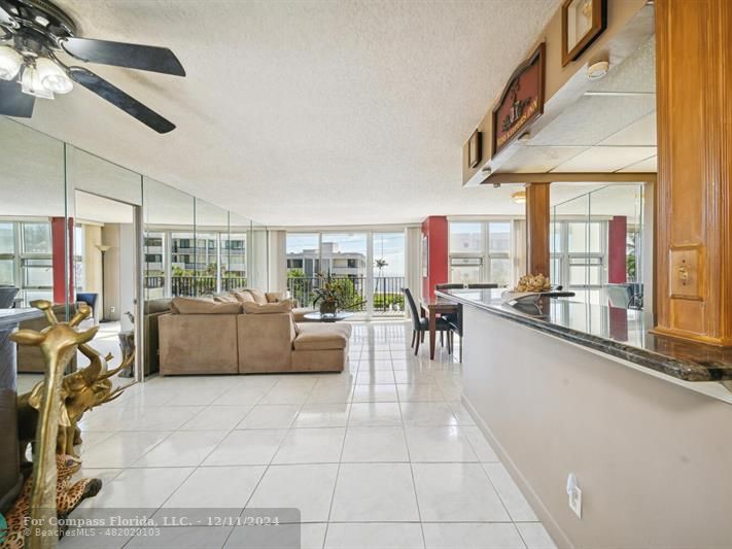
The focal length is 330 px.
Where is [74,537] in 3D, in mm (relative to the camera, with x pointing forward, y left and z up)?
(1605, 1348, -1218)

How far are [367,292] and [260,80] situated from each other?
6.47 metres

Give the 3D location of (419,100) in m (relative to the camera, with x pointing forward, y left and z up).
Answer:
(2.22, -0.36, 1.16)

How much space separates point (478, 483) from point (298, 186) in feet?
12.8

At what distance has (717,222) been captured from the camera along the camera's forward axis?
75cm

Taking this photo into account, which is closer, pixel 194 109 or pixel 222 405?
pixel 194 109

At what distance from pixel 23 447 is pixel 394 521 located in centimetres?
150

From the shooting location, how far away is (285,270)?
8510 mm

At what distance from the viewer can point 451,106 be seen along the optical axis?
230 centimetres

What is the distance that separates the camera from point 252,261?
7.63 meters

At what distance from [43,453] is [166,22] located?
1774 millimetres

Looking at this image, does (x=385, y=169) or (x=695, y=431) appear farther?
(x=385, y=169)

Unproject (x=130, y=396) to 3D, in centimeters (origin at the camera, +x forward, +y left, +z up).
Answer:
(345, 236, -122)

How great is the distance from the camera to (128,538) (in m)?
1.59

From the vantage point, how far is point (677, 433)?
0.85 m

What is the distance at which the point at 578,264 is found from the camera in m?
5.76

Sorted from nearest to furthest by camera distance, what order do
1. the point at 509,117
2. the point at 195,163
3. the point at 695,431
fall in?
the point at 695,431
the point at 509,117
the point at 195,163

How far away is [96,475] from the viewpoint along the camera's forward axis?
2.08m

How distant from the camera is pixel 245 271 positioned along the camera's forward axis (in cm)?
717

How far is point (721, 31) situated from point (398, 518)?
6.80 feet

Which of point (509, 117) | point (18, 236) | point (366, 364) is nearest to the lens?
point (509, 117)

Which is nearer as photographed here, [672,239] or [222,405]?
[672,239]

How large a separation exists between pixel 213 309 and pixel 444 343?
3.59 metres
